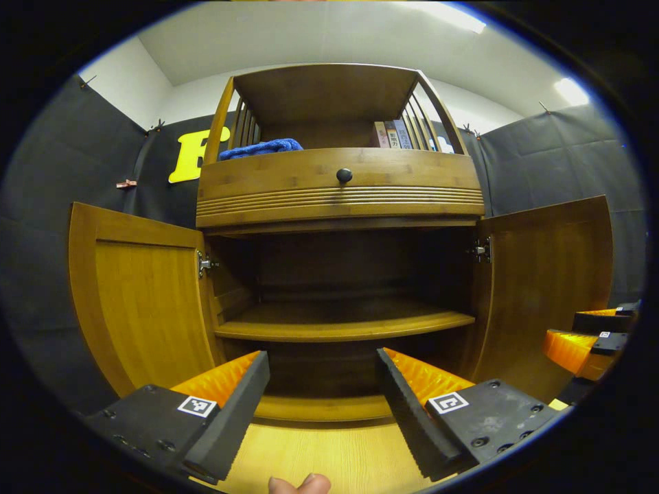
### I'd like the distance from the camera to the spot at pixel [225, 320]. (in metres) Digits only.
0.440

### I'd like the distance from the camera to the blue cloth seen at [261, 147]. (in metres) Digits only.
0.429

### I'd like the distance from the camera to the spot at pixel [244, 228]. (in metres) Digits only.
0.377

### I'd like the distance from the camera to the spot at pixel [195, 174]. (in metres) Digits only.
0.795

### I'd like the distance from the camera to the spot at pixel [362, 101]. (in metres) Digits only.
0.641

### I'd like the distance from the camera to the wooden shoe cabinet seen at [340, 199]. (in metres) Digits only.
0.370

